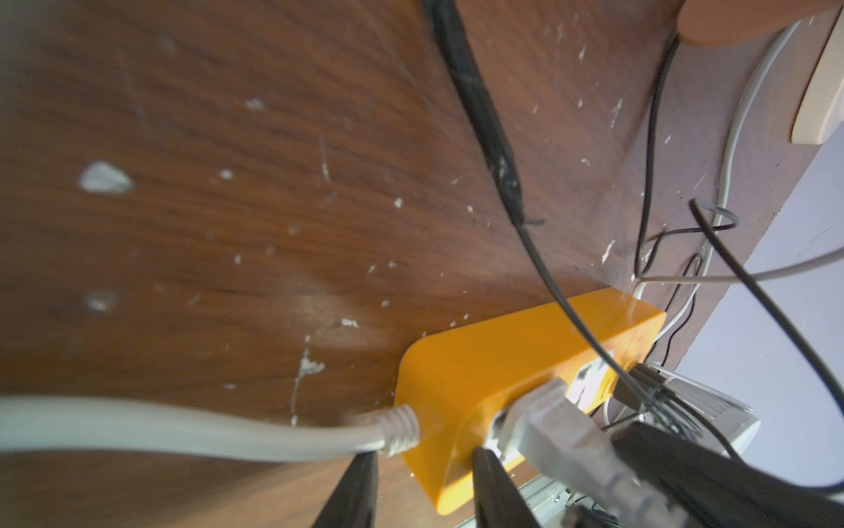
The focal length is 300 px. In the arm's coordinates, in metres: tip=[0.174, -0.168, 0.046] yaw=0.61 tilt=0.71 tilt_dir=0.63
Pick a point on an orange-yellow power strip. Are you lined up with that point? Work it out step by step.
Orange-yellow power strip: pixel (480, 366)
Spot straight below the gripper: (421, 443)
Gap right in the image ≈ 0.023 m
Gap up in the image ≈ 0.019 m
Image right, in the arm's axes = (cos(yaw), sin(yaw)) = (cos(0.61), sin(0.61)) = (0.820, 0.573)
Image up, in the arm's axes = (-sin(yaw), cos(yaw)) = (-0.573, 0.820)
Move = gap right * image right + gap up * image up = 0.023 * (0.820, 0.573) + 0.019 * (-0.573, 0.820) = (0.008, 0.029) m
New position = tip + move = (0.174, -0.168) + (0.008, 0.029) = (0.182, -0.139) m
Distance to move = sqrt(0.008^2 + 0.029^2) = 0.030 m
Lined up (within 0.02 m)? 0.030 >= 0.02, so no
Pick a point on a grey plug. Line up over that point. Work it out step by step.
Grey plug: pixel (548, 421)
Spot straight below the gripper: (421, 443)
Gap right in the image ≈ 0.031 m
Gap up in the image ≈ 0.009 m
Image right, in the arm's axes = (cos(yaw), sin(yaw)) = (cos(0.61), sin(0.61)) = (0.820, 0.573)
Image up, in the arm's axes = (-sin(yaw), cos(yaw)) = (-0.573, 0.820)
Move = gap right * image right + gap up * image up = 0.031 * (0.820, 0.573) + 0.009 * (-0.573, 0.820) = (0.020, 0.025) m
New position = tip + move = (0.174, -0.168) + (0.020, 0.025) = (0.194, -0.143) m
Distance to move = sqrt(0.020^2 + 0.025^2) = 0.032 m
Lined up before moving (within 0.02 m)? 0.032 >= 0.02, so no
